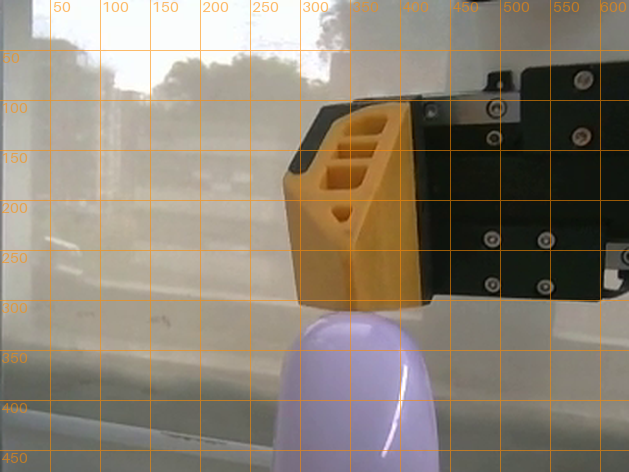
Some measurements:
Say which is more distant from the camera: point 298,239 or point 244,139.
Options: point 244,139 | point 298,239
point 244,139
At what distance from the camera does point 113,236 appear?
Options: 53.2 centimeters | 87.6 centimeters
87.6 centimeters
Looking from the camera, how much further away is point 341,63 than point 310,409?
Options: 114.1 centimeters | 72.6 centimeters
72.6 centimeters
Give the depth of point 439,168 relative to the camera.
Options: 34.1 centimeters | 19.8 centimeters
19.8 centimeters
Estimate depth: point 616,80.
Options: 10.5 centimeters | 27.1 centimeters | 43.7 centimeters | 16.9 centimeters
16.9 centimeters
